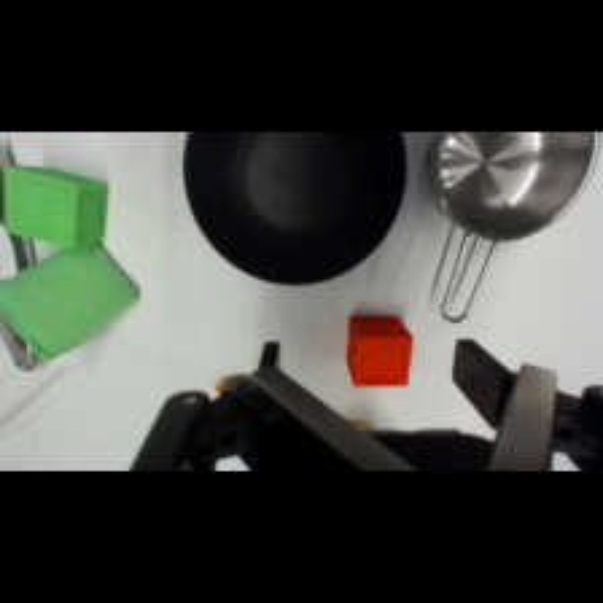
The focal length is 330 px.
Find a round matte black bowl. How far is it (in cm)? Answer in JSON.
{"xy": [294, 203], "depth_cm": 31.9}
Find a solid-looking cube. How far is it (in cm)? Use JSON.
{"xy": [380, 348], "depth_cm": 31.9}
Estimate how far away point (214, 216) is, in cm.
28.1
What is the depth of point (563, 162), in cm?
28.5
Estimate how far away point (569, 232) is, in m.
0.336
